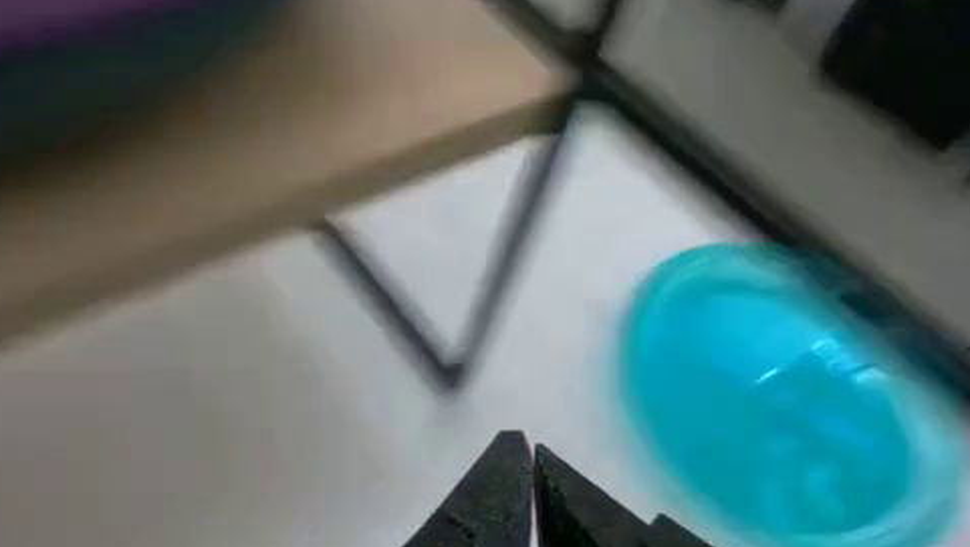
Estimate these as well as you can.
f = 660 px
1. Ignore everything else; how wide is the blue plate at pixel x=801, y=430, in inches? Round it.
6
